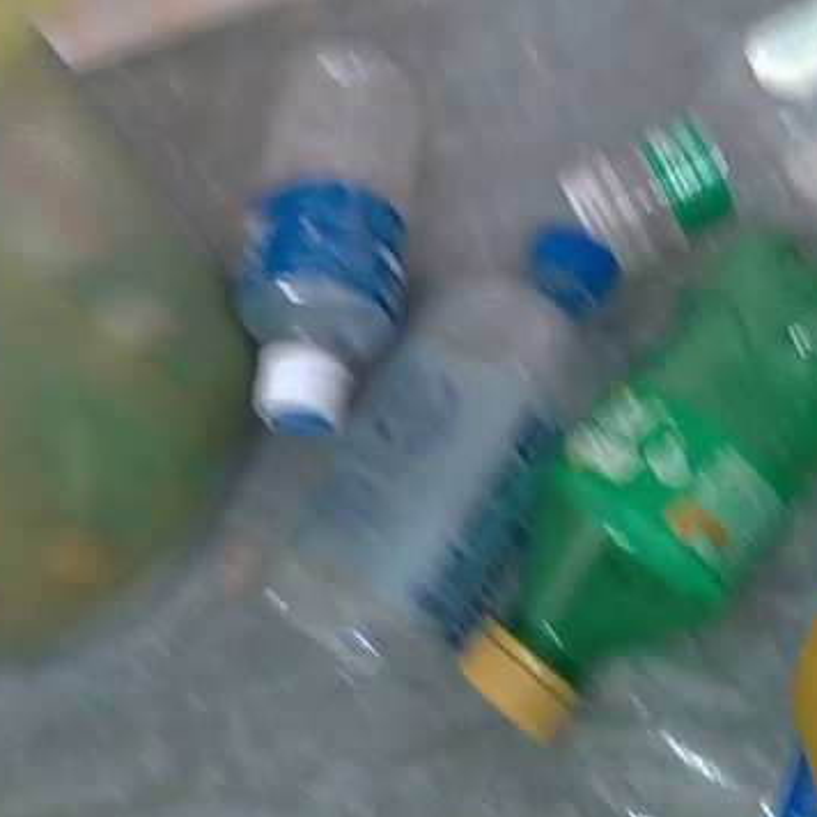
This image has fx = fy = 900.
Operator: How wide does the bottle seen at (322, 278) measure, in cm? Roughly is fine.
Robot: About 6 cm
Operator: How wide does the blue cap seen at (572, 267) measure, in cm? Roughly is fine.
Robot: About 3 cm
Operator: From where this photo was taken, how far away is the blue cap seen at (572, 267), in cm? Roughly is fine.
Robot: About 30 cm
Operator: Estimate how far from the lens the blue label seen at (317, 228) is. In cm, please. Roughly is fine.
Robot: About 33 cm
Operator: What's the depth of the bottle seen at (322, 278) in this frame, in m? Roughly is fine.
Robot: About 0.32 m
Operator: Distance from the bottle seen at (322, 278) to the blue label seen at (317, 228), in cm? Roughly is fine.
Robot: About 2 cm
